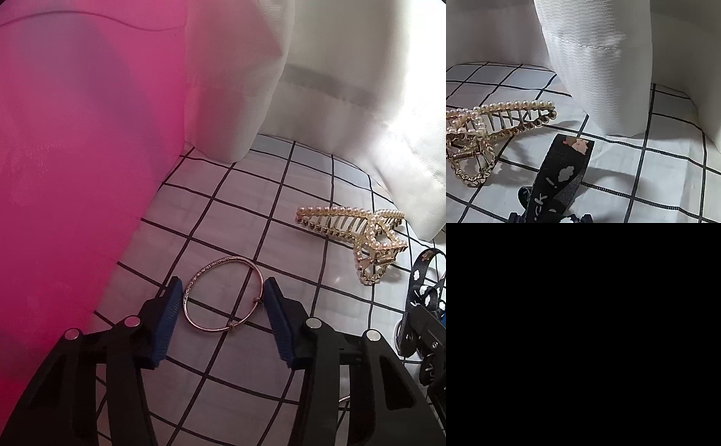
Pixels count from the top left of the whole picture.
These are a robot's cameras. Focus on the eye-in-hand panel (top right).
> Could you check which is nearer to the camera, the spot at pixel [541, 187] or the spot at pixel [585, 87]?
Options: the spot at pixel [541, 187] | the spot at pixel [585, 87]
the spot at pixel [541, 187]
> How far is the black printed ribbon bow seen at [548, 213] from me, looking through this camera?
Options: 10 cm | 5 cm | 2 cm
10 cm
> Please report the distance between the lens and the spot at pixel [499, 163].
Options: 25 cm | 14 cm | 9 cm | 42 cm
14 cm
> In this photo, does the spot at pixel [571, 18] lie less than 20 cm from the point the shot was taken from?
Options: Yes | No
Yes
